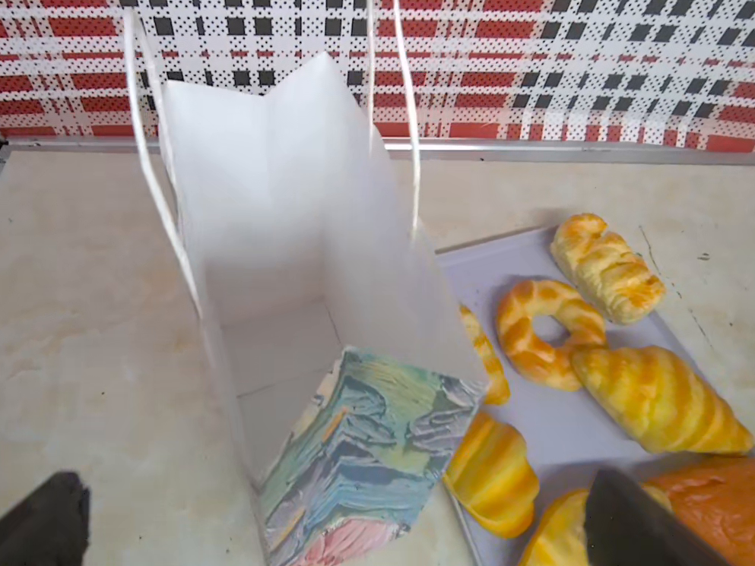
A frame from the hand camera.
<question>Is the tray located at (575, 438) beyond where the jaws end up after a 100 millimeters advance along their pointing direction?</question>
<answer>Yep.</answer>
<question>Is the darker orange-brown loaf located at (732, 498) found on the right side of the jaws from the camera's view?</question>
<answer>Yep.</answer>
<question>What's the spacing between the jaw tips and the bag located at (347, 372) (millimeters)? No need to be exact.</question>
<answer>109 millimeters.</answer>
<question>How far should you strafe to line up with the tray (millimeters)? No need to be exact.</question>
<answer>Right: 210 millimeters.</answer>
<question>By how much should the gripper move forward to bring its tips level with the darker orange-brown loaf (millimeters)? No need to be exact.</question>
<answer>186 millimeters.</answer>
